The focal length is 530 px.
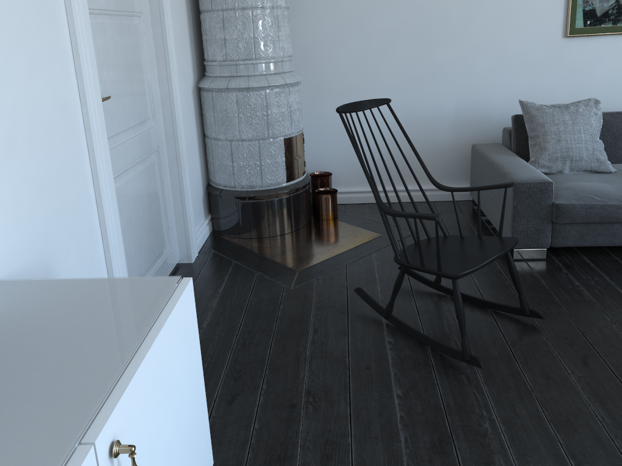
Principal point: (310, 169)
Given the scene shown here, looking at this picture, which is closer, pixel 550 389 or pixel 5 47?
pixel 5 47

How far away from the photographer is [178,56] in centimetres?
324

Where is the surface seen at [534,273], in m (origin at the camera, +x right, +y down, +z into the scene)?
(1.24, 0.58, 2.96)

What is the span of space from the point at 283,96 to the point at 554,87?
2043mm

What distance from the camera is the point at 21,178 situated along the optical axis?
1630mm

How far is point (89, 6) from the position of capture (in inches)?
87.5

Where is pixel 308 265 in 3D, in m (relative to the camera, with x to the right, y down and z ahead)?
(-0.01, 0.57, 3.18)

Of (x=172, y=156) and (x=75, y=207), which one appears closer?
(x=75, y=207)

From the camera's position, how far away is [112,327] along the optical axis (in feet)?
31.2

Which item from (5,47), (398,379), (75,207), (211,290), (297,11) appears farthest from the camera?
(297,11)

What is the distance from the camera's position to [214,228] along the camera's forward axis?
12.5 feet

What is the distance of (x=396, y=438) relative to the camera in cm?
183

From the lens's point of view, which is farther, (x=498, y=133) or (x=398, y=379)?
(x=498, y=133)

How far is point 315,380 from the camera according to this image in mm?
2148

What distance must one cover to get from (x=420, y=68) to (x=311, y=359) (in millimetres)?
2449

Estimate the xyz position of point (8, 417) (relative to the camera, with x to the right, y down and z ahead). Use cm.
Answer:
(-460, 378, 815)

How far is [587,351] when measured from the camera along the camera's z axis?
2.24 meters

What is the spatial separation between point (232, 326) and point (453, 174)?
7.56ft

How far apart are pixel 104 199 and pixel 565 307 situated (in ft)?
7.13

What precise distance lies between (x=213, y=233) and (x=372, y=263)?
1.21 m

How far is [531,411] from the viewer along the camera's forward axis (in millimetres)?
1919

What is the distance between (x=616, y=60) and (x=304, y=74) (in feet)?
7.48

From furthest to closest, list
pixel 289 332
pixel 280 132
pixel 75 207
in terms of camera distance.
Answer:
pixel 280 132, pixel 289 332, pixel 75 207
